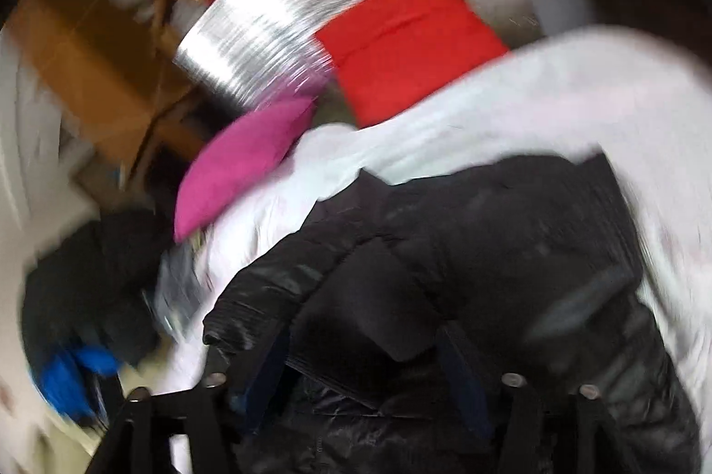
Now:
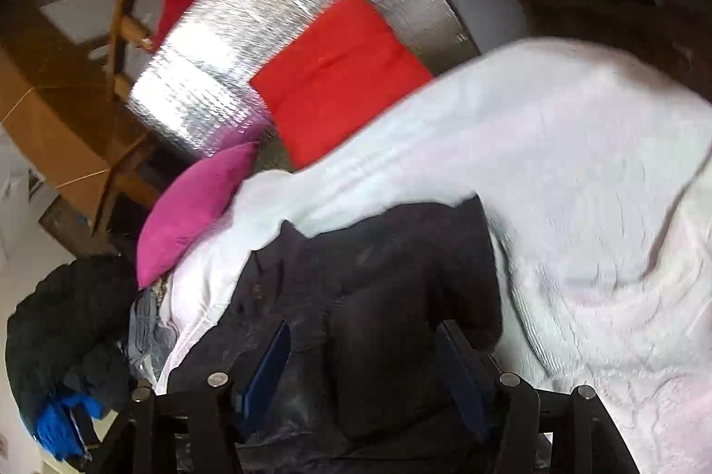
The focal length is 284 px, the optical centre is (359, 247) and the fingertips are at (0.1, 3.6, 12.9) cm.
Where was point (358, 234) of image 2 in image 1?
[463, 182]
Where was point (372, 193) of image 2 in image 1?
[471, 145]
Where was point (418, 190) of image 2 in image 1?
[530, 144]
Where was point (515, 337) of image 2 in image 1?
[645, 289]
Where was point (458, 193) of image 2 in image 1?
[576, 150]
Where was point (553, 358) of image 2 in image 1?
[676, 311]
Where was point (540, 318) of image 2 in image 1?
[664, 274]
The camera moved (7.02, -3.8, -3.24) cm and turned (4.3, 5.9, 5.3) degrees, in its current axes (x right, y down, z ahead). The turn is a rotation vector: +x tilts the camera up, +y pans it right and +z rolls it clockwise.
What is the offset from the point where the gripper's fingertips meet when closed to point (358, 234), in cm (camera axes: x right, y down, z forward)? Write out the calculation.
Match in image 1: (463, 182)
Lens distortion: too large to triangulate
Depth by eye ≈ 27.2 cm
Right of the camera = (x − centre x) × depth / focal length = (358 − 359) × 27.2 / 284 = -0.1 cm
Down from the camera = (y − centre y) × depth / focal length = (234 − 247) × 27.2 / 284 = -1.2 cm
Offset = (right, down, depth) − fingertips = (-0.1, -1.2, 27.2) − (0.1, 3.6, 12.9) = (-0.2, -4.8, 14.3) cm
Between the fingers? no
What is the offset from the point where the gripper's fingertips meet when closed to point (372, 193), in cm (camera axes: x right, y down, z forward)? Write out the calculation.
Match in image 1: (471, 145)
Lens distortion: too large to triangulate
Depth by eye ≈ 33.8 cm
Right of the camera = (x − centre x) × depth / focal length = (372 − 359) × 33.8 / 284 = 1.5 cm
Down from the camera = (y − centre y) × depth / focal length = (193 − 247) × 33.8 / 284 = -6.4 cm
Offset = (right, down, depth) − fingertips = (1.5, -6.4, 33.8) − (0.1, 3.6, 12.9) = (1.4, -10.0, 20.9) cm
Between the fingers? no
